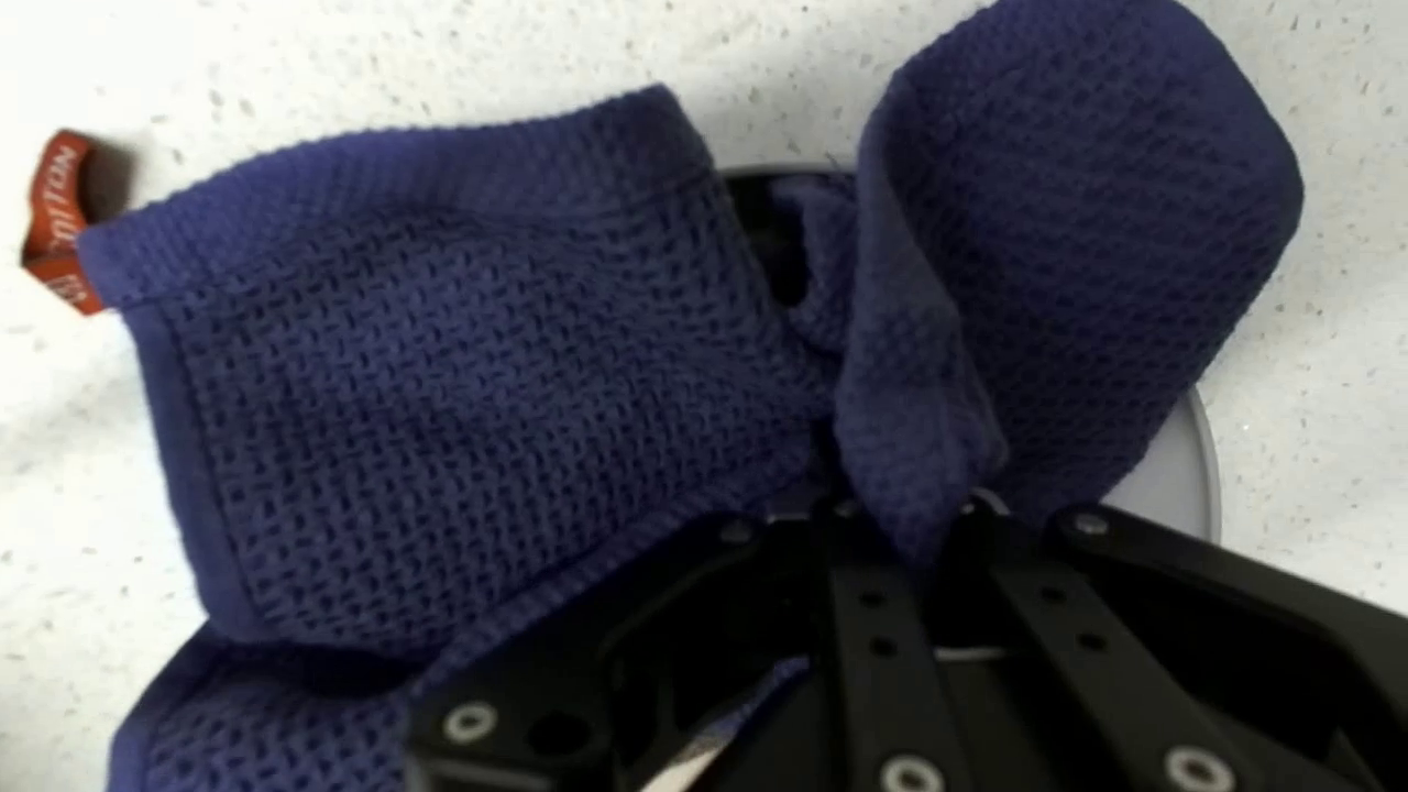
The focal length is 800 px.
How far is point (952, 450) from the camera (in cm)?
12.5
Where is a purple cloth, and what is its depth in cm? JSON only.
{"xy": [495, 407], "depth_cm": 14.0}
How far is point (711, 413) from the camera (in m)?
0.147
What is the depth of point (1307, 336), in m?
0.237
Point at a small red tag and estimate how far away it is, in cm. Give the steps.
Pixel: (58, 198)
Opposite edges: (55, 133), (63, 299)
Size in the image = √((63 − 55)² + (299 − 133)²) = 166 px
Actual size ≈ 3.2 cm
Distance from the camera = focal length × actual size / size in the image = 800 × 3.2 / 166 = 15.4 cm
